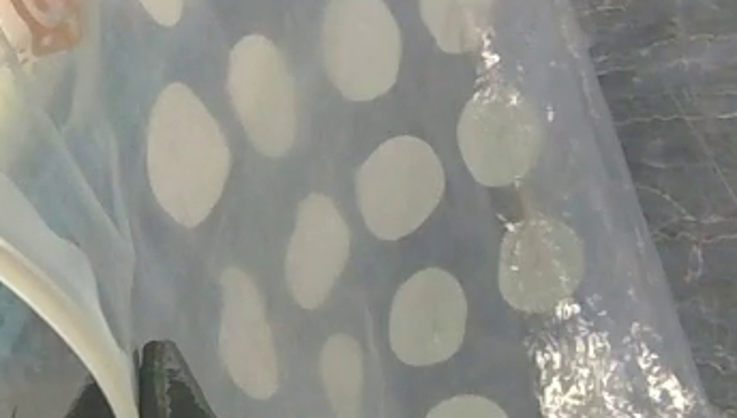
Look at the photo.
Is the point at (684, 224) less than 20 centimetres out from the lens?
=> no
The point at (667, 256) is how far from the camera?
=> 33.3 centimetres
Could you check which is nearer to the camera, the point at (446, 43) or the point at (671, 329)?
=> the point at (446, 43)
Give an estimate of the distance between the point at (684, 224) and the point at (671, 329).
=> 3.5 centimetres
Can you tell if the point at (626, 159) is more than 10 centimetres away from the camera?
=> yes
